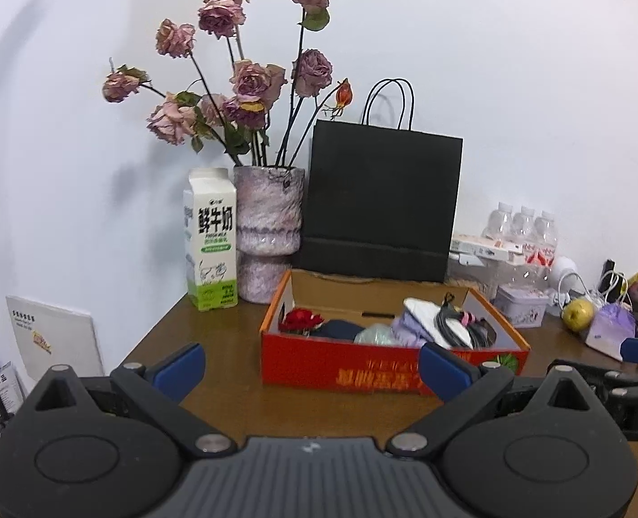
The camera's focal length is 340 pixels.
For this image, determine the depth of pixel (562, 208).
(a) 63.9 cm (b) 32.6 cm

(a)

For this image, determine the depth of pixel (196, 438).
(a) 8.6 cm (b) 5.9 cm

(b)

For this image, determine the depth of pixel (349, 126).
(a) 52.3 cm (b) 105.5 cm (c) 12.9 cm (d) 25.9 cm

(a)

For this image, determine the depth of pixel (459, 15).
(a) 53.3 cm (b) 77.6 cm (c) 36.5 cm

(a)

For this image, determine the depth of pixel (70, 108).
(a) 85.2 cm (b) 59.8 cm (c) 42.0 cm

(b)

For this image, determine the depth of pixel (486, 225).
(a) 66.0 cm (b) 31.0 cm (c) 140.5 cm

(a)

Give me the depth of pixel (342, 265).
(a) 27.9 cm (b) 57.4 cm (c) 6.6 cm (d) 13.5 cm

(b)

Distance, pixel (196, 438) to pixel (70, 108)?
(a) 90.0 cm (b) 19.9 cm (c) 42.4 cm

(a)

